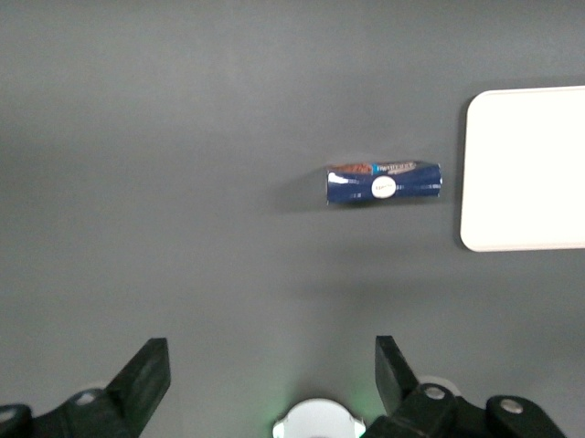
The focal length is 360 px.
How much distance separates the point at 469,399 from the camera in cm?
53.5

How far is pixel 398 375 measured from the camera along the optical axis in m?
0.12

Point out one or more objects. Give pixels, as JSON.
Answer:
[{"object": "cookie box", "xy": [385, 183]}, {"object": "tray", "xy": [525, 169]}]

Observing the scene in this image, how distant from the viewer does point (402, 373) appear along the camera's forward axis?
0.12 meters

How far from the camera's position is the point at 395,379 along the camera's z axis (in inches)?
4.53

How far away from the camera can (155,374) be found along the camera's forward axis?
13.6 cm

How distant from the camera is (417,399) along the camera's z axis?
101 mm

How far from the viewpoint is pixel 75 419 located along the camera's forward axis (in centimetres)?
9.4
